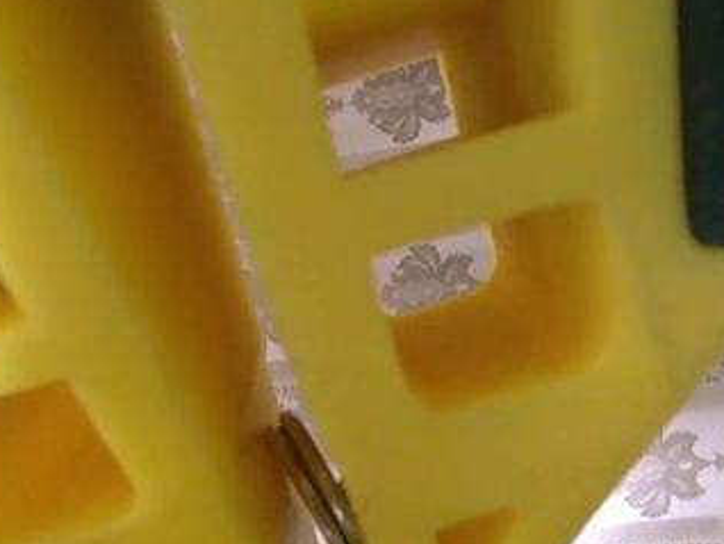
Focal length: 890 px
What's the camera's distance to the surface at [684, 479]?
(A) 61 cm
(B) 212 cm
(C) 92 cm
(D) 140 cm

A

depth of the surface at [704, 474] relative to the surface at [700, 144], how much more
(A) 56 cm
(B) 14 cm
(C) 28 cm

A

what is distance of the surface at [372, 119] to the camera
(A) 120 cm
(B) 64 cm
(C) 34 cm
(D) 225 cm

B

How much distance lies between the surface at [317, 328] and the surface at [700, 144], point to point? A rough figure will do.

2 cm

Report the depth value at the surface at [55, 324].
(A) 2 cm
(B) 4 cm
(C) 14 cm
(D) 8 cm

B

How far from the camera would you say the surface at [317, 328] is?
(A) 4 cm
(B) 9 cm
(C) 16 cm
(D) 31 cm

A

